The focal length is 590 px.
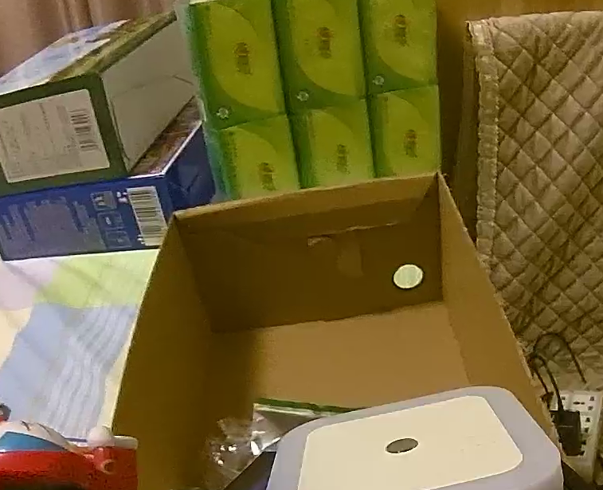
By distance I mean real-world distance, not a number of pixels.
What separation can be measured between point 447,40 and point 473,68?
0.051m

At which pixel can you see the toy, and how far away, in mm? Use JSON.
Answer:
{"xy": [43, 464], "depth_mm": 161}

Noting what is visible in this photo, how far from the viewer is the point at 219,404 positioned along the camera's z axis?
0.459 m

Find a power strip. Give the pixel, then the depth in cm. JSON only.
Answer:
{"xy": [580, 404], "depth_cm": 73.3}

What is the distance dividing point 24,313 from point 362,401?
1.334 ft

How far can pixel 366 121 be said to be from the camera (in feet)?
2.040

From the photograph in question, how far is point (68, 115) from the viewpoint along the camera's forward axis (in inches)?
23.47

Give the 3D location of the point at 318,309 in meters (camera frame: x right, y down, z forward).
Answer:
(0.014, 0.055, 0.512)

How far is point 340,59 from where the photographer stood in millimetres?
581

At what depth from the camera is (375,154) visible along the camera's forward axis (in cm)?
64.5

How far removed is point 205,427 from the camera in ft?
1.428

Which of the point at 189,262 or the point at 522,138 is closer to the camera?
the point at 189,262

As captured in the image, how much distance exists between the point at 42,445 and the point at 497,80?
60.5 centimetres

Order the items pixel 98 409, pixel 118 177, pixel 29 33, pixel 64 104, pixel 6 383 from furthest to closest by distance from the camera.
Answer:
pixel 29 33 → pixel 118 177 → pixel 64 104 → pixel 6 383 → pixel 98 409

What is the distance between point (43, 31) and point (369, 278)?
155.1cm

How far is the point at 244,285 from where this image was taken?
50.0 centimetres

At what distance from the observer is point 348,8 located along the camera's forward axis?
556mm

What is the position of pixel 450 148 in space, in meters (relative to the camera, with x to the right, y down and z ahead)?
(0.177, -0.119, 0.703)

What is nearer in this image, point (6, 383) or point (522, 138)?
point (6, 383)
